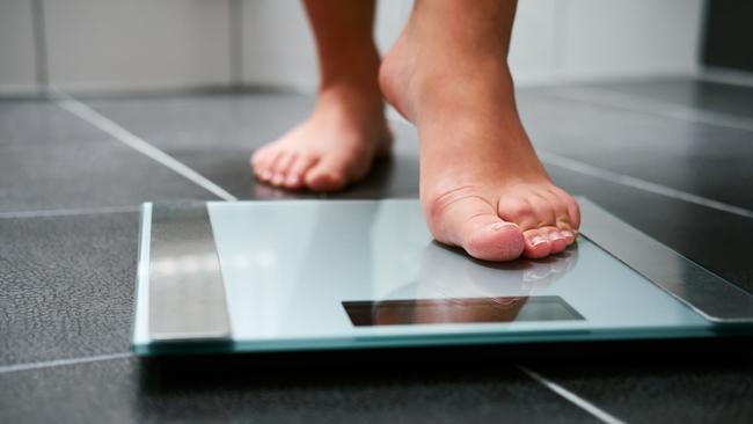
<question>If I'm looking through this camera, how far away is the black rectangular display?
[A] 28.1 inches
[B] 50.4 inches
[C] 90.3 inches
[D] 15.7 inches</question>
<answer>[A]</answer>
<question>Figure out the length of the black rectangular display.
[A] 2.0 inches
[B] 4.3 inches
[C] 1.0 inches</question>
<answer>[B]</answer>
